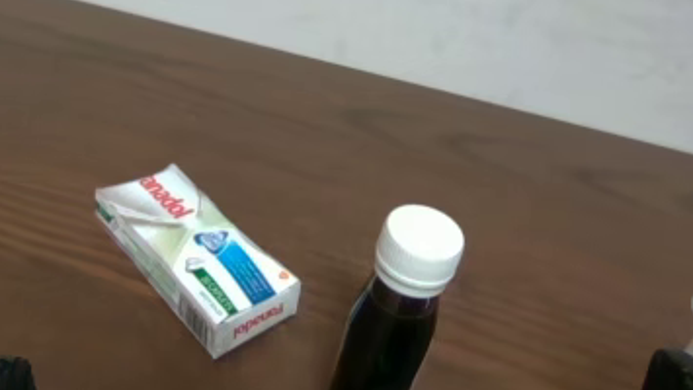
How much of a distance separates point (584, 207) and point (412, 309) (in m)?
0.303

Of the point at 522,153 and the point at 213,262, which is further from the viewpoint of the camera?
the point at 522,153

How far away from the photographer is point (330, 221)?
16.01 inches

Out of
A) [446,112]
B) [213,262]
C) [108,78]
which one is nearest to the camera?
[213,262]

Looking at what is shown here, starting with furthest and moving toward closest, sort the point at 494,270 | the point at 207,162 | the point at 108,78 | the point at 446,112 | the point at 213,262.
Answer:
the point at 446,112 > the point at 108,78 > the point at 207,162 > the point at 494,270 > the point at 213,262

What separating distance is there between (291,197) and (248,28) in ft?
0.819

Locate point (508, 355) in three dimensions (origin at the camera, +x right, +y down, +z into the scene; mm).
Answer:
(86, 86, 346)

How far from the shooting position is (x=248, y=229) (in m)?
0.384

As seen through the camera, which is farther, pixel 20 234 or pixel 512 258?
pixel 512 258

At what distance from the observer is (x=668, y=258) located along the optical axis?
1.502ft

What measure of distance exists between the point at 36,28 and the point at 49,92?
0.120m

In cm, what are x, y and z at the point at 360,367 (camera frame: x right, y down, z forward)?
(0.5, 6.6, 24.6)

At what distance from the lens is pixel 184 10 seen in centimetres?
60.0

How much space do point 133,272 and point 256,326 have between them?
0.260 ft

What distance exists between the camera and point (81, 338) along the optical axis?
293 mm

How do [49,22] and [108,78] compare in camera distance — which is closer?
[108,78]

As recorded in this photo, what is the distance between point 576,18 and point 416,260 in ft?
1.384

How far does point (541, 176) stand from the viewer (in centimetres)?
51.5

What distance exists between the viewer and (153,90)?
496mm

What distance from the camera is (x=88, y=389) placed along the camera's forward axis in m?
0.273

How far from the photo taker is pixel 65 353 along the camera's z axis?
284mm

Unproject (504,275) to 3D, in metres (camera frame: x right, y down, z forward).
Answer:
(0.098, 0.050, 0.400)

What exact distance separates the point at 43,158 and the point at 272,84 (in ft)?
0.697
